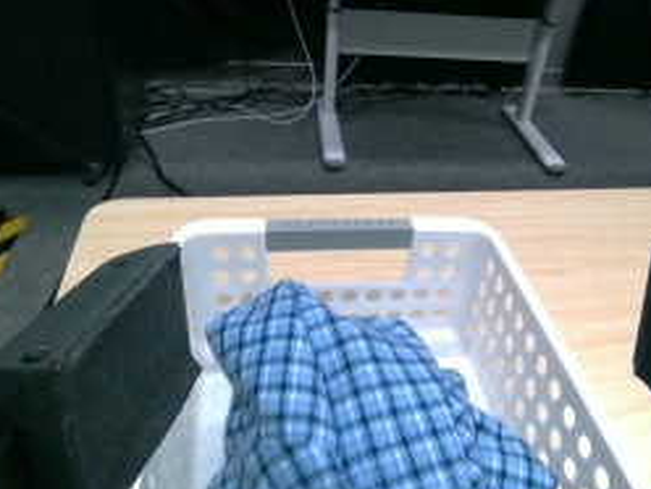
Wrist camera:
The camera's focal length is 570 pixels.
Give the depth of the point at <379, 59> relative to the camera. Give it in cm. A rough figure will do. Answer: Looking through the camera, the point at <379, 59> is about 230cm away.
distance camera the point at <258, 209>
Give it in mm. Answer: The point at <258, 209> is at a depth of 455mm.
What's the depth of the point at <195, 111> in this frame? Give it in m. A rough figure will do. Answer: The depth of the point at <195, 111> is 2.11m.
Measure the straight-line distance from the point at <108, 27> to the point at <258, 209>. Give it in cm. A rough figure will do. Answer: Measured point to point, the point at <108, 27> and the point at <258, 209> are 124cm apart.
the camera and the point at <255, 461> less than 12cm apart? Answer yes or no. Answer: No.
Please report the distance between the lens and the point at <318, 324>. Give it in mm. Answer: From where the picture was taken, the point at <318, 324> is about 225mm away.
